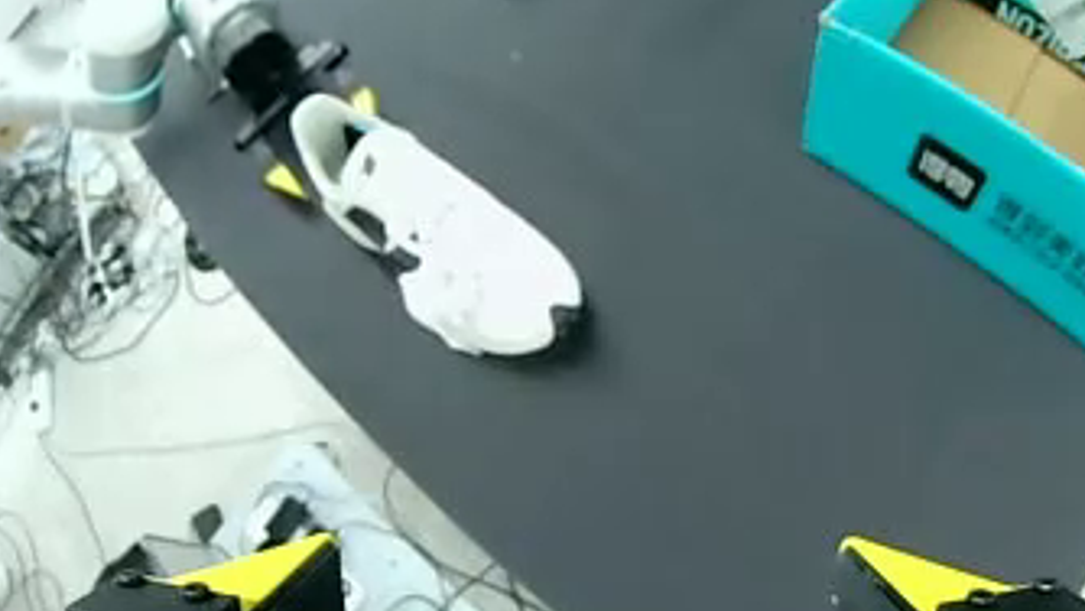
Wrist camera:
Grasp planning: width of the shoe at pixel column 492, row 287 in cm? 8.9 cm.
